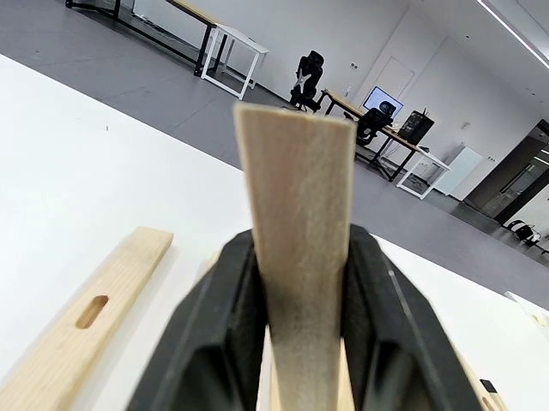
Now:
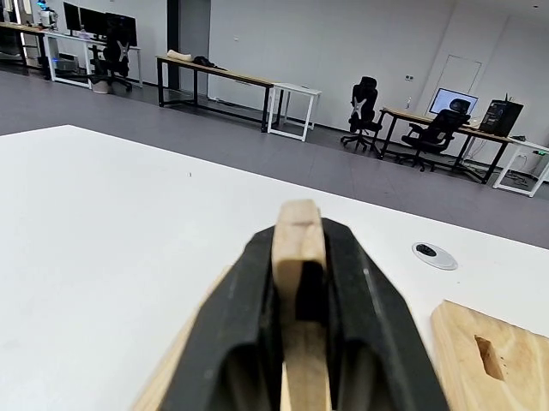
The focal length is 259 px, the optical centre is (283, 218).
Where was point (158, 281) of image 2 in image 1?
[64, 231]
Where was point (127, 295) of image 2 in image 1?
[33, 241]
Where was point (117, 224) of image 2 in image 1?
[20, 168]
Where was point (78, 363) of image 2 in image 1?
out of view
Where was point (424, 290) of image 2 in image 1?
hidden
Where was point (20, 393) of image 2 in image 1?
out of view
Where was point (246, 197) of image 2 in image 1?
[164, 162]
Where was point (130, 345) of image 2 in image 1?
[37, 282]
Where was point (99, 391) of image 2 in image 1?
[10, 314]
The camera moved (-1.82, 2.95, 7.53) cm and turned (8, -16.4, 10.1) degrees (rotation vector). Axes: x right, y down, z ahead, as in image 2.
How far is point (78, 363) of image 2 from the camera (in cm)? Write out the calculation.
Match in image 1: out of view, so can't triangulate
Estimated depth: about 17.1 cm
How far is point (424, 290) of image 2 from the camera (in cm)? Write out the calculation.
Match in image 1: hidden, so can't triangulate
Estimated depth: about 30.7 cm
